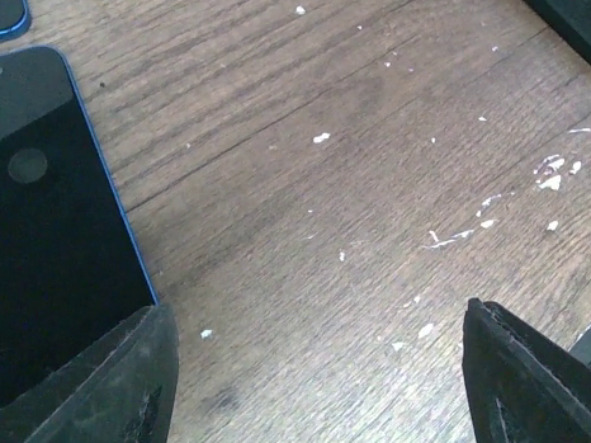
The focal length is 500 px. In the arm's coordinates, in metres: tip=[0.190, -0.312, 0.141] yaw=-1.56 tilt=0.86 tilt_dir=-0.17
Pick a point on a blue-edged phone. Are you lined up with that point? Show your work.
Blue-edged phone: at (20, 225)
Going straight down, the gripper lands at: (257, 353)
Offset right in the image ~ -0.100 m
Offset up in the image ~ 0.048 m
Image right, in the arm's axes = (cos(yaw), sin(yaw)) = (cos(-1.56), sin(-1.56)) = (0.011, -1.000)
Image up, in the arm's axes = (-sin(yaw), cos(yaw)) = (1.000, 0.011)
Move = offset right * image right + offset up * image up = -0.100 * (0.011, -1.000) + 0.048 * (1.000, 0.011) = (0.047, 0.101) m
Target = tip + move = (0.190, -0.312) + (0.047, 0.101) = (0.237, -0.211) m
Length of the move = sqrt(0.047**2 + 0.101**2) = 0.111 m
Lined up (within 0.02 m)? 0.111 >= 0.02, so no
